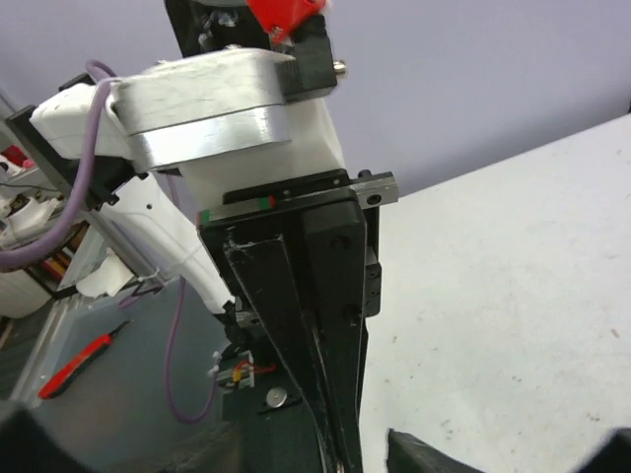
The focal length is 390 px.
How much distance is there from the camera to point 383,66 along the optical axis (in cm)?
63.9

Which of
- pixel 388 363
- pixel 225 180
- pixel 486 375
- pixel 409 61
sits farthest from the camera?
pixel 409 61

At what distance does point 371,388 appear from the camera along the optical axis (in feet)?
1.63

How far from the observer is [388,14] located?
58.6 centimetres

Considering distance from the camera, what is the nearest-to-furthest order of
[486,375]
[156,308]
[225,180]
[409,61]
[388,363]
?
[225,180]
[486,375]
[388,363]
[409,61]
[156,308]

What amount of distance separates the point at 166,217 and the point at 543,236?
20.33 inches

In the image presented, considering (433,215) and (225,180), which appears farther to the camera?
(433,215)

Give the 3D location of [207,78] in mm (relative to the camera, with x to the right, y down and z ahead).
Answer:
(-26, -38, 94)

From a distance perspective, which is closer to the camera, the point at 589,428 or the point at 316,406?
the point at 316,406

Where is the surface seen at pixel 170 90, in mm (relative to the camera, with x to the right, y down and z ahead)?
(-35, -36, 95)

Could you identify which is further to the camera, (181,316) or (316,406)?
(181,316)

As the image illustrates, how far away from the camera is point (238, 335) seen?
543 mm

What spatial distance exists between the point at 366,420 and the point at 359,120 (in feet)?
1.60

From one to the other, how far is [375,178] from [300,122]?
3.9 centimetres

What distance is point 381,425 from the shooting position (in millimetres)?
461

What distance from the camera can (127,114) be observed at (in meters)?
0.10

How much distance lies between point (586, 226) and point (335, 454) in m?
0.55

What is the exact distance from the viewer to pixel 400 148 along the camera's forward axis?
742 mm

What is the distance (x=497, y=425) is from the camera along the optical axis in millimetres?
417

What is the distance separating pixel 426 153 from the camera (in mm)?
758

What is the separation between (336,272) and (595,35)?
2.559 ft

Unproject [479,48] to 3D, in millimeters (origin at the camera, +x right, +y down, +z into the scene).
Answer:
(276, -310, 639)

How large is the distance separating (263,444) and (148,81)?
1.667 feet
